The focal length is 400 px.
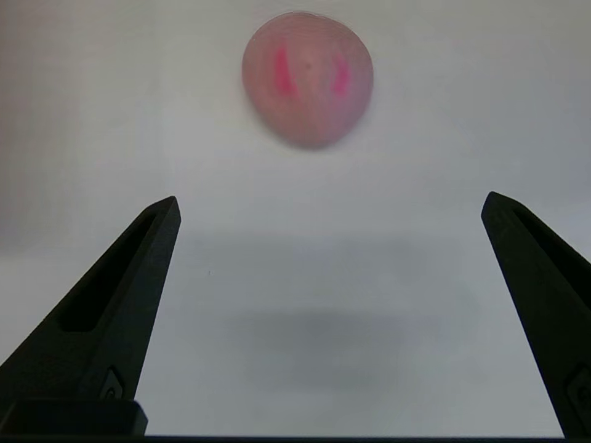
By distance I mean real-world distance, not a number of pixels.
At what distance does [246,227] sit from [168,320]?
0.092 meters

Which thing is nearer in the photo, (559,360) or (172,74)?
(559,360)

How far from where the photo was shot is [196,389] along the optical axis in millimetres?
304

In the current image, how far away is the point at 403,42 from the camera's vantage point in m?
0.303

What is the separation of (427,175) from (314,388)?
0.188 m

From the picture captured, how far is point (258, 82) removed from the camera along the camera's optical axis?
286 millimetres

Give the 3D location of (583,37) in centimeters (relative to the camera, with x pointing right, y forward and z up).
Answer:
(22.6, 31.1, 14.5)

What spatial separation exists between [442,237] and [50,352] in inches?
11.34

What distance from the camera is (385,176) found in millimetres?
306

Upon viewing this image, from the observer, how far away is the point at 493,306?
1.035 feet

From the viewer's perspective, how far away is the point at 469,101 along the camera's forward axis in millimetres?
308

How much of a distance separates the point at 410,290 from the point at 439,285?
0.077 feet

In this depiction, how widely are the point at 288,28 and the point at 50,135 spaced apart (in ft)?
0.628

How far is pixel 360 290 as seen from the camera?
30.9 centimetres

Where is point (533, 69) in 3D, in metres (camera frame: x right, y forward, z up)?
(0.186, 0.309, 0.119)

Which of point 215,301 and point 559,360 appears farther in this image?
point 215,301

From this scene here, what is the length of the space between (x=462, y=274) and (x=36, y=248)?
12.83 inches

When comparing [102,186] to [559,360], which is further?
[102,186]

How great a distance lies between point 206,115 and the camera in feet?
0.973

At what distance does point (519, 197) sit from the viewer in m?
0.312

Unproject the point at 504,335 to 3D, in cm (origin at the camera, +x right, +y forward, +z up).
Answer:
(16.7, 31.6, -9.1)
